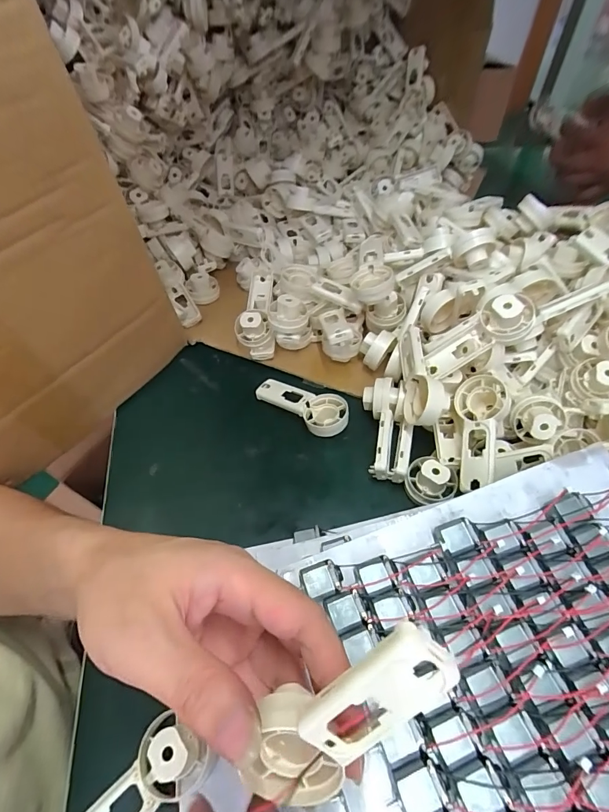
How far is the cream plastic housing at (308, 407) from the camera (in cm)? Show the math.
Endpoints: (256, 397), (348, 419)
Physical size ≈ 8.9 cm
Apparent size = sqrt((348 - 256)^2 + (419 - 397)^2) = 95 px
Focal length ≈ 390 px
Distance from the camera = focal length * physical size / apparent size = 390 * 8.9 / 95 = 36.5 cm
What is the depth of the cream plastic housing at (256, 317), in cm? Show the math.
Endpoints: (255, 273), (257, 360)
Physical size ≈ 9.4 cm
Apparent size = sqrt((257 - 255)^2 + (360 - 273)^2) = 87 px
Distance from the camera = focal length * physical size / apparent size = 390 * 9.4 / 87 = 42.1 cm
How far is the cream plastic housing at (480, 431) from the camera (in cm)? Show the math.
Endpoints: (479, 374), (486, 485)
Physical size ≈ 8.6 cm
Apparent size = sqrt((486 - 479)^2 + (485 - 374)^2) = 111 px
Distance from the camera = focal length * physical size / apparent size = 390 * 8.6 / 111 = 30.2 cm
